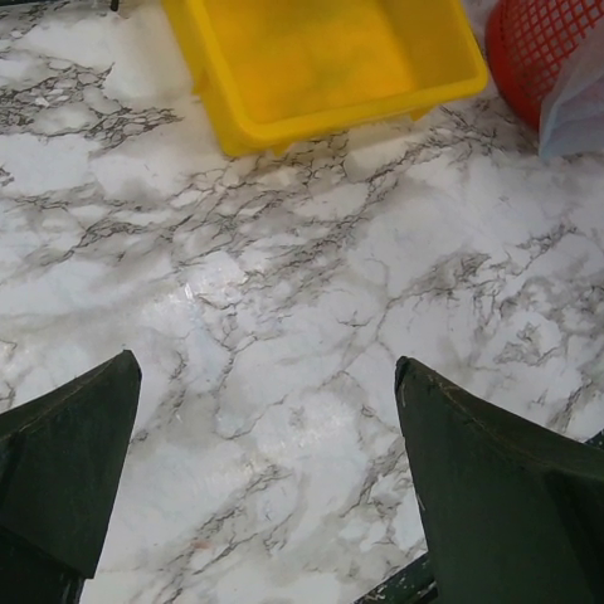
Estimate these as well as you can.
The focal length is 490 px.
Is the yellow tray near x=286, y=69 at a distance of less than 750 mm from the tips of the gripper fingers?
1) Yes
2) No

1

